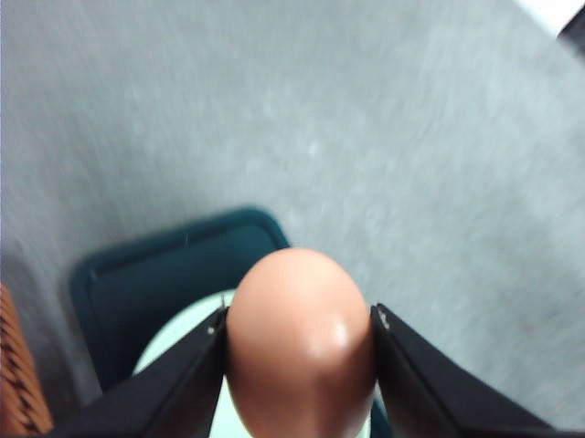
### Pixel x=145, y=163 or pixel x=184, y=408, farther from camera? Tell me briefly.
It's pixel x=145, y=163.

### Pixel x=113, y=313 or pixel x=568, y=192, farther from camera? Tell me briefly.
It's pixel x=568, y=192.

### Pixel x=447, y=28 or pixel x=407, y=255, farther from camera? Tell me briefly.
It's pixel x=447, y=28.

